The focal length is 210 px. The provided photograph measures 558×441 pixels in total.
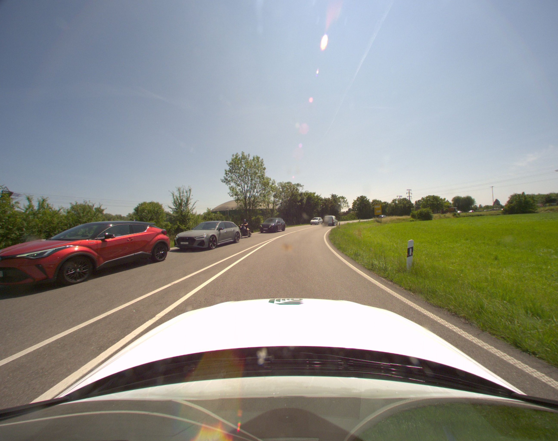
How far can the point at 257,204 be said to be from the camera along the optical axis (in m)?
28.0

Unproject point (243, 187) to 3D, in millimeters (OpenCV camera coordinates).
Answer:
(-5352, -4232, 28552)

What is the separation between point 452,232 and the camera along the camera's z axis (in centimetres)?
2223

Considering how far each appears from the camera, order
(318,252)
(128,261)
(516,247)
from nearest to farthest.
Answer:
(128,261) < (318,252) < (516,247)

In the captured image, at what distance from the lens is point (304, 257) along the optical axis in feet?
27.0

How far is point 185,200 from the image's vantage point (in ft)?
58.8

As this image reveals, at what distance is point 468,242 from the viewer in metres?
14.1

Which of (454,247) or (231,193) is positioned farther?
(231,193)

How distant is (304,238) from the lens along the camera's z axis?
15.9m

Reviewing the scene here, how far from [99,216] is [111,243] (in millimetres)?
14447

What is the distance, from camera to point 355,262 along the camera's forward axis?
23.2 ft

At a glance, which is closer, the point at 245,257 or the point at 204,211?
the point at 245,257

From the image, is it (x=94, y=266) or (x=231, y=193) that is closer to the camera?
(x=94, y=266)

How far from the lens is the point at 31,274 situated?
4.56m

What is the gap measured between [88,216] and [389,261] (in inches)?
787

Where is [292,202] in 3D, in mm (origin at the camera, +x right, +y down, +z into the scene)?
(1816, -3370, 41939)

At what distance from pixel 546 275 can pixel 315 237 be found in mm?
11534

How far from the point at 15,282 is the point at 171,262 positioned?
3416 mm

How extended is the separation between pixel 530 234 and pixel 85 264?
1035 inches

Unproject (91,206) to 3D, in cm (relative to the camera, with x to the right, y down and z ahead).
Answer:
(-1491, -100, 1627)

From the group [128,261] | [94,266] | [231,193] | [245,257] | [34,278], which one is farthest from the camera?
[231,193]

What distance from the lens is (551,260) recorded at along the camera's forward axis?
26.1 ft

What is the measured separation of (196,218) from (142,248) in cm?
1193
